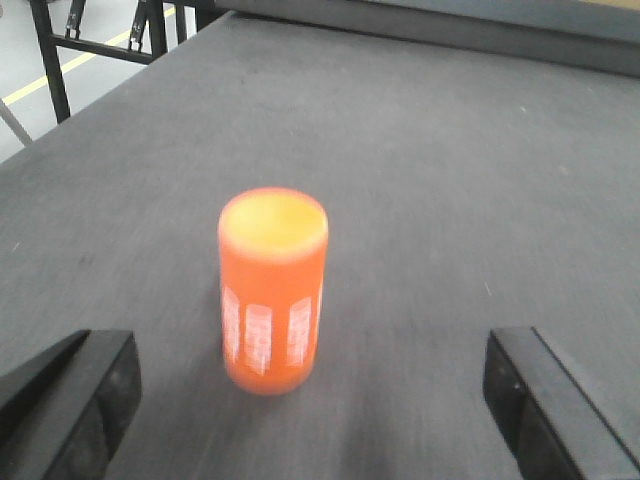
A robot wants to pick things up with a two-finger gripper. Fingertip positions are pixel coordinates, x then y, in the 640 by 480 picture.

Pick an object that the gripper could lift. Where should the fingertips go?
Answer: [[197, 261], [346, 275]]

